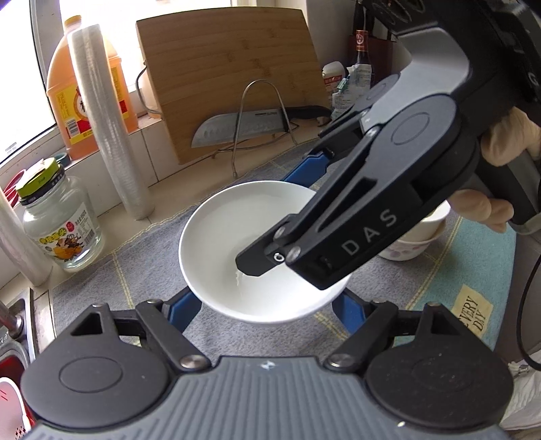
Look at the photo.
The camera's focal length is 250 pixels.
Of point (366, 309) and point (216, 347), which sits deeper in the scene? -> Point (216, 347)
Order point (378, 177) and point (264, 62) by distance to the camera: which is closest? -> Point (378, 177)
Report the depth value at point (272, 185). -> Approx. 19.2 cm
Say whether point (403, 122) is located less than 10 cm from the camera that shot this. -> Yes
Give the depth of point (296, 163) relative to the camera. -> Approx. 43.6 cm
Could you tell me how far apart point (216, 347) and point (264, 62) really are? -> Approx. 45.1 cm
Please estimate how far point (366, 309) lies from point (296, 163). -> Approx. 36.1 cm
